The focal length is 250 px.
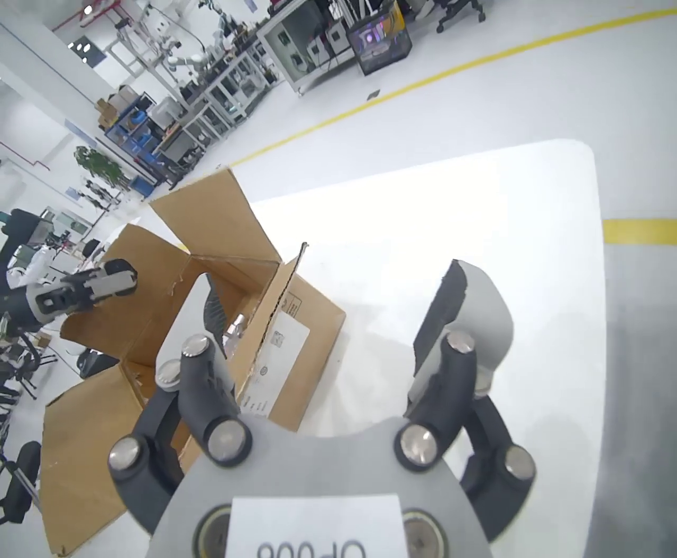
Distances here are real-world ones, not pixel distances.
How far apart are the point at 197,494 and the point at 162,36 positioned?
23.476ft

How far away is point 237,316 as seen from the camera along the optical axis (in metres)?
0.540

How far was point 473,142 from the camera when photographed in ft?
4.288

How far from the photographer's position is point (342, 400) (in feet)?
1.125

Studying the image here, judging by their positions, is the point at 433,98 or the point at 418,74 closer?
the point at 433,98

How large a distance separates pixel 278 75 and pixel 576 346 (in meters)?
6.312

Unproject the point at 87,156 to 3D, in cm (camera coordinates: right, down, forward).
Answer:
(-503.6, -233.5, 502.4)

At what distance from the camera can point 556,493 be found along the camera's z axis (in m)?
0.187

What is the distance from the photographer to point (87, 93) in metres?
4.640

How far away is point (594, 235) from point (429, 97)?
1.959 metres

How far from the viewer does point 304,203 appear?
0.682m

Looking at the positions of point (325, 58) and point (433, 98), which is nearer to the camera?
point (433, 98)

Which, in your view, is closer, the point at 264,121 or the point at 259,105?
the point at 264,121

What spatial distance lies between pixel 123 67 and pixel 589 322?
7238 mm

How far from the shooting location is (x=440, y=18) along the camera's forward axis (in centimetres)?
236.5

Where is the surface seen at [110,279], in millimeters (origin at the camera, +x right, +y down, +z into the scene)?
(-293, 16, 333)

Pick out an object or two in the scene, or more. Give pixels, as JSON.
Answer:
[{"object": "box", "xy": [211, 233]}]

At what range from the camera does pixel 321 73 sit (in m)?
3.168
